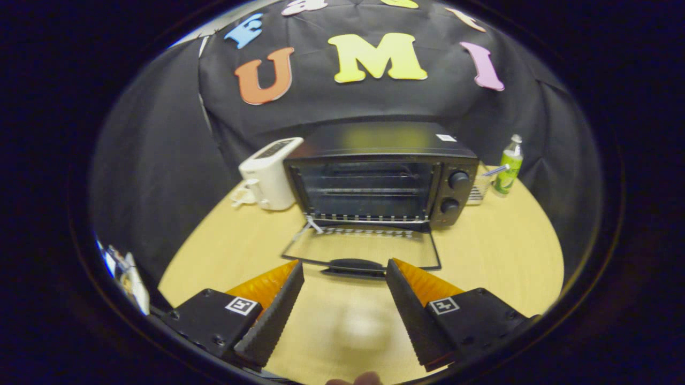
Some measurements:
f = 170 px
Range to pixel <439, 167>? In cm, please. A rough figure will do. Just the number.
22

Range to pixel <273, 92>? In cm, please. A rough figure will do. Just the number.
51

Range to pixel <378, 120>? In cm, please. A rough figure will do. Just the number.
54

